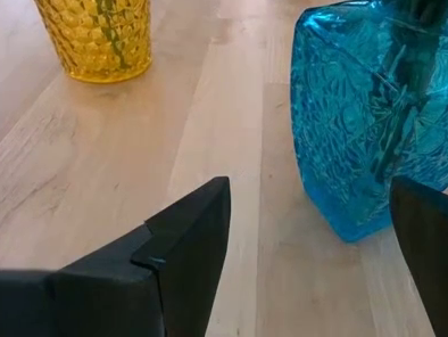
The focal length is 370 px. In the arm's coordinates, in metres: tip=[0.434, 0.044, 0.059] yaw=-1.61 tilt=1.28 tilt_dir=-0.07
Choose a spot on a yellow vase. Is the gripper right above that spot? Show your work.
Yellow vase: pixel (88, 6)
Where the gripper would land: (287, 310)
Gap right in the picture ≈ -0.124 m
Gap up in the picture ≈ 0.146 m
Picture right, in the arm's axes = (cos(yaw), sin(yaw)) = (cos(-1.61), sin(-1.61)) = (-0.039, -0.999)
Picture up, in the arm's axes = (-sin(yaw), cos(yaw)) = (0.999, -0.039)
Move = gap right × picture right + gap up × picture up = -0.124 × (-0.039, -0.999) + 0.146 × (0.999, -0.039) = (0.151, 0.118) m
Target = tip + move = (0.434, 0.044) + (0.151, 0.118) = (0.585, 0.162) m
Length of the move = √(0.151² + 0.118²) = 0.192 m
Lined up (within 0.02 m)? 0.192 ≥ 0.02, so no
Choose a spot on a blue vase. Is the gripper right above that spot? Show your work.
Blue vase: pixel (400, 98)
Where the gripper would land: (287, 310)
Gap right in the picture ≈ 0.022 m
Gap up in the picture ≈ 0.015 m
Picture right, in the arm's axes = (cos(yaw), sin(yaw)) = (cos(-1.61), sin(-1.61)) = (-0.039, -0.999)
Picture up, in the arm's axes = (-sin(yaw), cos(yaw)) = (0.999, -0.039)
Move = gap right × picture right + gap up × picture up = 0.022 × (-0.039, -0.999) + 0.015 × (0.999, -0.039) = (0.014, -0.023) m
Target = tip + move = (0.434, 0.044) + (0.014, -0.023) = (0.448, 0.021) m
Length of the move = √(0.014² + (-0.023)²) = 0.027 m
Lined up (within 0.02 m)? 0.027 ≥ 0.02, so no
